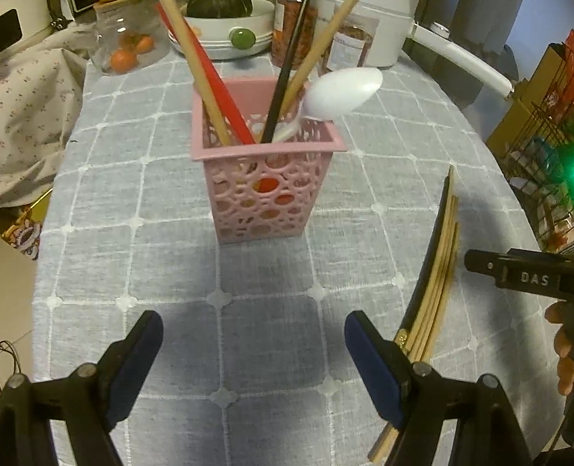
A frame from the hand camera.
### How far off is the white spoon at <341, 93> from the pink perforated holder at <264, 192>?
72mm.

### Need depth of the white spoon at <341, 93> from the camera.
123mm.

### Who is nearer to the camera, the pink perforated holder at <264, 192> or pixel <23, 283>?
The pink perforated holder at <264, 192>.

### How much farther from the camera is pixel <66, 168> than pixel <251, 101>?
46mm.

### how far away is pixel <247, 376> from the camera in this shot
160mm.

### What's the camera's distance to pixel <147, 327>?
90mm.

